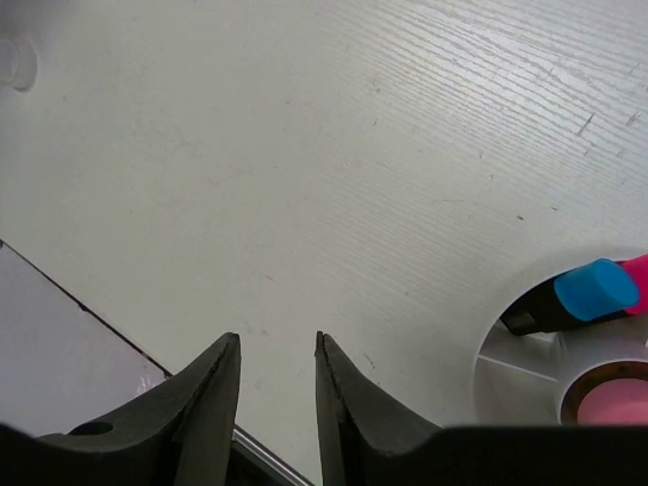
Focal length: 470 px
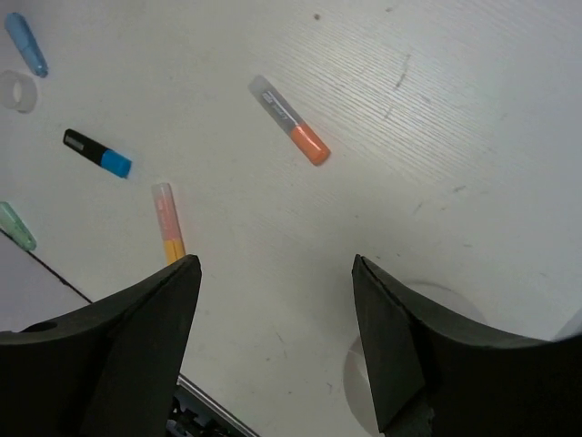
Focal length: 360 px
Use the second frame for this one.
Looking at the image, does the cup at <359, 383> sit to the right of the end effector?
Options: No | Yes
Yes
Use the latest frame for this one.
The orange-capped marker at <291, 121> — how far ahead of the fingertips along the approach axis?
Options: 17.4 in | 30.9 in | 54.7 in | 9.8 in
9.8 in
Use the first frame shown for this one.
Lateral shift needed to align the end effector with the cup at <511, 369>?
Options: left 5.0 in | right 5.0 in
right 5.0 in
